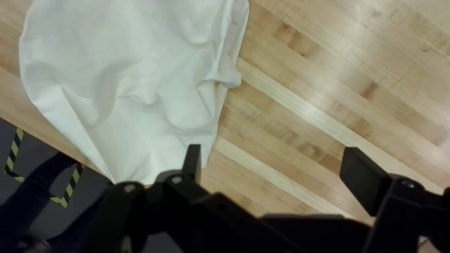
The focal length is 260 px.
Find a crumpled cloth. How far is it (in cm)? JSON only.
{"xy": [133, 84], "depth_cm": 40.3}
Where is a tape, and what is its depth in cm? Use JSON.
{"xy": [72, 184], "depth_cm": 167.0}
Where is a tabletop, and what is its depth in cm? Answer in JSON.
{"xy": [316, 70], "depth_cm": 40.0}
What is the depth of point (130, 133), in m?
0.43
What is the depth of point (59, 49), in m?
0.33
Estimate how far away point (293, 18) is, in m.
0.38
